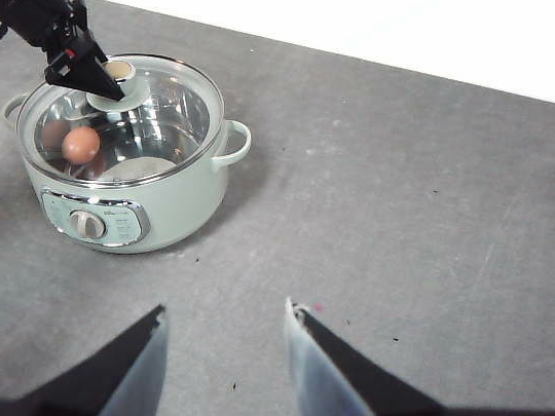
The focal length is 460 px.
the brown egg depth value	58.5 cm
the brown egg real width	4.6 cm
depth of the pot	52.2 cm
